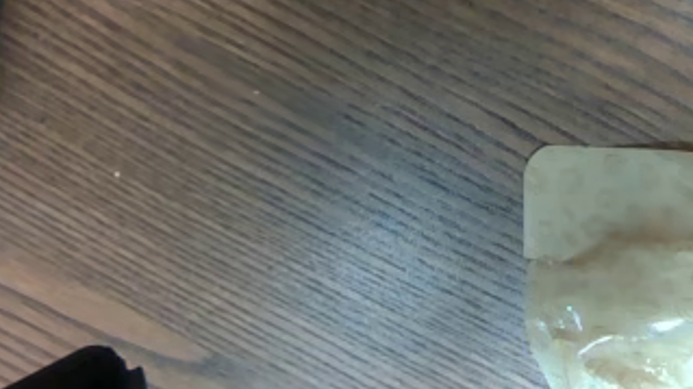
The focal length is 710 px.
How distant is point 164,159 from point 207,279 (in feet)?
0.12

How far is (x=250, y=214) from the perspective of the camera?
19.8 centimetres

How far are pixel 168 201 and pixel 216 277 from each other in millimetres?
25

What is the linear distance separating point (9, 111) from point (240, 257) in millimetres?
76

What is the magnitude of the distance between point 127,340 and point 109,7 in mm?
103

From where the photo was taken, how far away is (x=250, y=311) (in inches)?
8.35

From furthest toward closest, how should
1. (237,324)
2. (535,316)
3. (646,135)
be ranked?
(237,324) > (535,316) > (646,135)

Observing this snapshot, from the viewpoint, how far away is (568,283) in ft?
0.54

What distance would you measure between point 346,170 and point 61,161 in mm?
85

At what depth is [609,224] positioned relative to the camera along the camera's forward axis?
0.518ft

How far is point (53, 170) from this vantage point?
217 mm

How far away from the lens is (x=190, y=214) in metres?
0.21

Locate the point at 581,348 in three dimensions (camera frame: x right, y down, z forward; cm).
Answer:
(5.7, 3.7, 16.6)

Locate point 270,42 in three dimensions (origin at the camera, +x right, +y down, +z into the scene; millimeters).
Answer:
(-18, -37, 175)

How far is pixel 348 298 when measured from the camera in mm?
198

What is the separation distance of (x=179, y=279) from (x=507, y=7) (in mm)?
124

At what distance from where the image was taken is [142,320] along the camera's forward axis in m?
0.23

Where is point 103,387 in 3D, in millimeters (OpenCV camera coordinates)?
(-29, 23, 95)

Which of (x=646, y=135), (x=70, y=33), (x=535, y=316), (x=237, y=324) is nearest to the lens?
(x=646, y=135)

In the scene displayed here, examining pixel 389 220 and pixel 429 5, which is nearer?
pixel 429 5

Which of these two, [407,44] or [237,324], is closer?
[407,44]

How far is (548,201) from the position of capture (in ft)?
0.54

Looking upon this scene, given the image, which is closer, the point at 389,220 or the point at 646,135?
the point at 646,135
